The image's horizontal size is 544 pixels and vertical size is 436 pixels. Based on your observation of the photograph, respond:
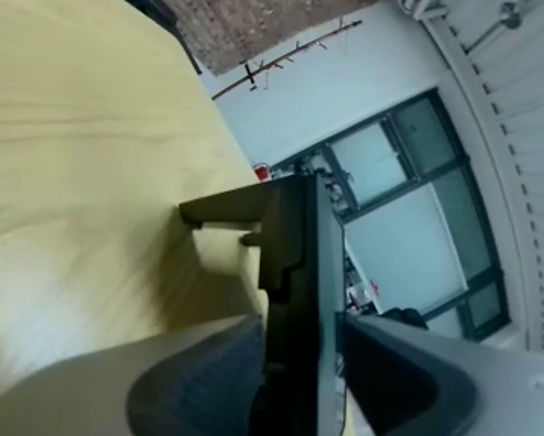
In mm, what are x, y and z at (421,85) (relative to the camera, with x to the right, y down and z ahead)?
(1528, -1387, 1859)

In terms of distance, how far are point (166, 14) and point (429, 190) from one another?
2744 mm

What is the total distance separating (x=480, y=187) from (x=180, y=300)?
3172 millimetres

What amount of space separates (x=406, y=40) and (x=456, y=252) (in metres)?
2.555

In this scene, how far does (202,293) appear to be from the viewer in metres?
0.149

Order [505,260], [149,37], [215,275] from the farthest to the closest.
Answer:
[505,260]
[149,37]
[215,275]

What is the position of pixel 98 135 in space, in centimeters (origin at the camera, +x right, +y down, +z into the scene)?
(-10.5, -4.7, 11.8)

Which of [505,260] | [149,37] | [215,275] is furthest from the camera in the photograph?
[505,260]

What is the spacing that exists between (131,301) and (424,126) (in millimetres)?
2939

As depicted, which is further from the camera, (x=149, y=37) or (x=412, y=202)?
(x=412, y=202)

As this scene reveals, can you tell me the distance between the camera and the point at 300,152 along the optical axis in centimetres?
243.9

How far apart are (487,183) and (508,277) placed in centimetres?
135.0

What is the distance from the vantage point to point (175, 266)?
13.8 cm

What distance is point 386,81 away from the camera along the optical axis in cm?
193.5

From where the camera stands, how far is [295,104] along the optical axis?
217.9cm

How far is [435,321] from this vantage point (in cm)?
239.4

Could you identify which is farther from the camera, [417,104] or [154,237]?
[417,104]

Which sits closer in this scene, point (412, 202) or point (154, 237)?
point (154, 237)

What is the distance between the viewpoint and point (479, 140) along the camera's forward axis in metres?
1.753

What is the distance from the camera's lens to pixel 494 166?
168.4cm

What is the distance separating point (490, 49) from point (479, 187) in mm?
1559

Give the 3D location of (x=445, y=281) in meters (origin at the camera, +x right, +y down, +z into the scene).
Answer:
(2.135, 0.828, 2.319)

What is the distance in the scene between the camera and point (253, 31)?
170.5 cm
